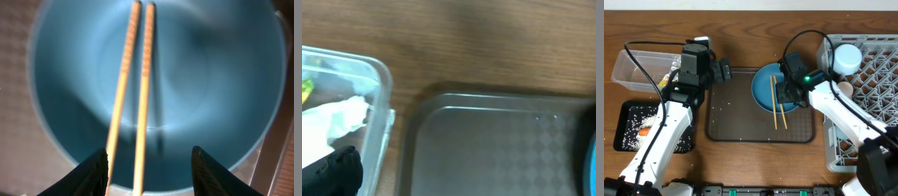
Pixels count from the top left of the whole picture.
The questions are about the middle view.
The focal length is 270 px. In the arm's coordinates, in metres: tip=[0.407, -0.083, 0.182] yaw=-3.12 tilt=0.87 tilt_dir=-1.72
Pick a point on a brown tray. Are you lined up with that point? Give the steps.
Brown tray: at (498, 138)
Spot straight below the gripper: (445, 170)
Offset right in the picture ≈ 0.054 m
Offset up in the picture ≈ 0.032 m
Picture right, in the arm's axes = (cos(yaw), sin(yaw)) = (cos(-3.12), sin(-3.12)) = (-1.000, -0.022)
Picture up, in the arm's axes = (-sin(yaw), cos(yaw)) = (0.022, -1.000)
Move = offset right · picture right + offset up · picture up = 0.054 · (-1.000, -0.022) + 0.032 · (0.022, -1.000) = (-0.053, -0.033) m
Target = tip + move = (0.407, -0.083) + (-0.053, -0.033) = (0.354, -0.116) m
Length of the move = √((-0.053)² + (-0.033)²) = 0.062 m
Lined up (within 0.02 m)? 0.062 ≥ 0.02, so no
